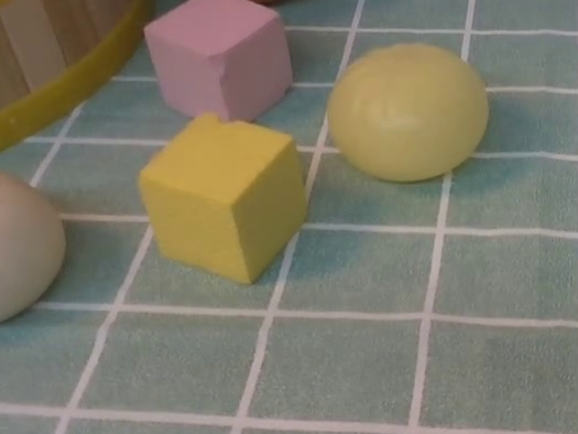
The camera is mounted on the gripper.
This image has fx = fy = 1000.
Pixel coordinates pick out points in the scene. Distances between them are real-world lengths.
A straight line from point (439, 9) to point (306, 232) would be 0.140 m long.
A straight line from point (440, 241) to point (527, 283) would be 0.034 m long.
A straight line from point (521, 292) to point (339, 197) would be 0.075 m long.
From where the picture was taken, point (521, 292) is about 0.300 m away.
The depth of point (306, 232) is 0.333 m.
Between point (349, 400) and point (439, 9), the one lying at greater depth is point (439, 9).
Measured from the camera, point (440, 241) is 0.321 m away.
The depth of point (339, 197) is 0.344 m.
